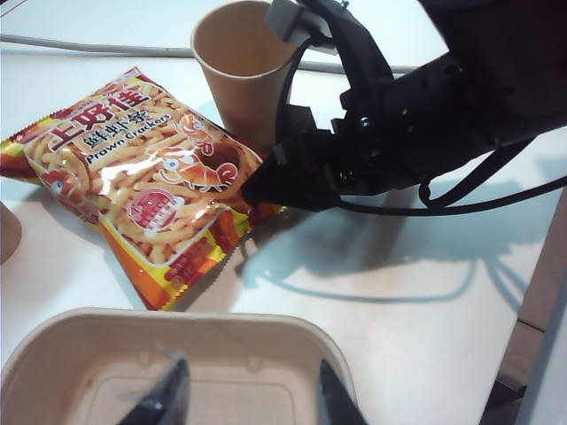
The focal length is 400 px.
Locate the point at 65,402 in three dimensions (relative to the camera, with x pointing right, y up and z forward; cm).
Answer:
(-13.6, -11.4, 24.3)

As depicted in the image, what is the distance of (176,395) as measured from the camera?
85 millimetres

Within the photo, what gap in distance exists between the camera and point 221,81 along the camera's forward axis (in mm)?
256

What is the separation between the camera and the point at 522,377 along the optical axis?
27.5cm

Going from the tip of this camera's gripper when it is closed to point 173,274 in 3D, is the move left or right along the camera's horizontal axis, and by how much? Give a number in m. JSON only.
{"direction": "left", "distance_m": 0.060}

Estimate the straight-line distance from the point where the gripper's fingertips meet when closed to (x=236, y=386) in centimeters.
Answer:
17.3

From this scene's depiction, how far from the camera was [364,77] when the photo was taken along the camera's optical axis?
20.7cm

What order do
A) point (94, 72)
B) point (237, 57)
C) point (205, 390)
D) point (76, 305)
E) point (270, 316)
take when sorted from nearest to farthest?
1. point (270, 316)
2. point (205, 390)
3. point (76, 305)
4. point (237, 57)
5. point (94, 72)

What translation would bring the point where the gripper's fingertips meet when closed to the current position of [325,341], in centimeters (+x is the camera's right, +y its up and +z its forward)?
(2.8, -3.0, 12.0)

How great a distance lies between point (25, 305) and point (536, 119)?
1.036 feet

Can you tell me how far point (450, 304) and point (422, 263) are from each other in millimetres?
33

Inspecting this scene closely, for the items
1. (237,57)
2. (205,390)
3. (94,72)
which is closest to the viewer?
(205,390)

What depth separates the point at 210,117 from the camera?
0.35 meters

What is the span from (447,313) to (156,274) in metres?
0.19

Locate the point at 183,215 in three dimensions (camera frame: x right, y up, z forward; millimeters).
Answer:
(-66, -1, 246)

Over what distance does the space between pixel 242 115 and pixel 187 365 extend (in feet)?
0.57

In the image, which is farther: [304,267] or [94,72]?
[94,72]

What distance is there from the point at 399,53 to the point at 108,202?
297mm

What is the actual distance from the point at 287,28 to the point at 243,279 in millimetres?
164

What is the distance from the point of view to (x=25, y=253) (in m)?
0.29

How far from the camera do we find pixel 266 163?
9.60 inches

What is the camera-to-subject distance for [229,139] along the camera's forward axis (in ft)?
0.93

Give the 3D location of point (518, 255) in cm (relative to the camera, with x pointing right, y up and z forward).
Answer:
(16.6, -3.0, 29.4)

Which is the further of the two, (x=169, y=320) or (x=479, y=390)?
(x=479, y=390)

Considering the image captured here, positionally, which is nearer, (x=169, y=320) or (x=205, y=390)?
(x=169, y=320)

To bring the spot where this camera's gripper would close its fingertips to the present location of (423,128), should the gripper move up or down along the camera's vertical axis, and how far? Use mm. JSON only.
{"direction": "up", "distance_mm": 79}

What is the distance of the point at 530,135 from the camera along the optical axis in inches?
7.06
